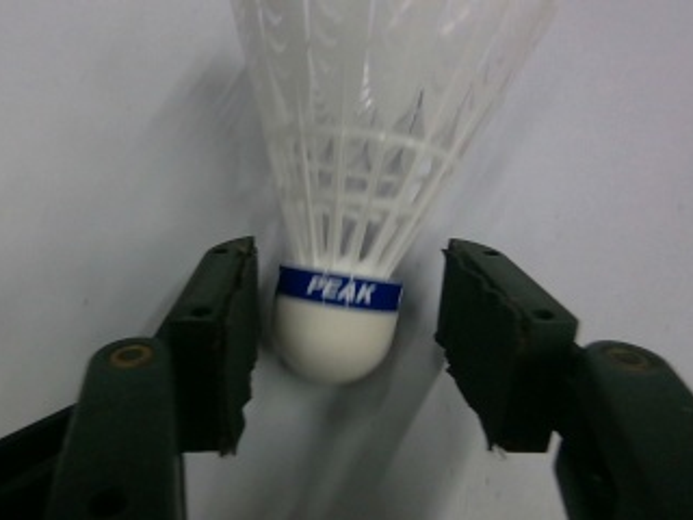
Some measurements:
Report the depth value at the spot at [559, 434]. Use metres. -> 0.07
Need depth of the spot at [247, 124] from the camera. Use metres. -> 0.12
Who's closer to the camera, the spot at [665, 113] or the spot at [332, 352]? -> spot at [332, 352]
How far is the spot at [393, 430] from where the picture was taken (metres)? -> 0.11
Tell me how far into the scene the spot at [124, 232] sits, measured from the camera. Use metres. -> 0.11
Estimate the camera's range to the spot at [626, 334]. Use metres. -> 0.12
